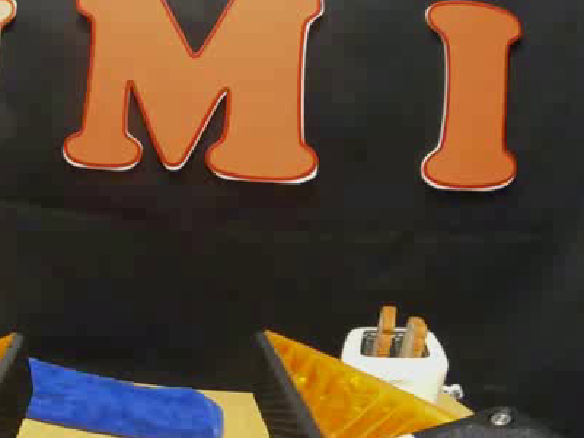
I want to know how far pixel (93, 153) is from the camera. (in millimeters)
Approx. 637 millimeters
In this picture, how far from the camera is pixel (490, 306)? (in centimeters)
Approx. 67.8 centimeters
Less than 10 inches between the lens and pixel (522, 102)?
No
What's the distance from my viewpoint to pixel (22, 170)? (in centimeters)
Approx. 62.9 centimeters
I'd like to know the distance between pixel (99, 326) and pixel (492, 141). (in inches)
Approx. 26.0 inches
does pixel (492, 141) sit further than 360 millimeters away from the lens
Yes
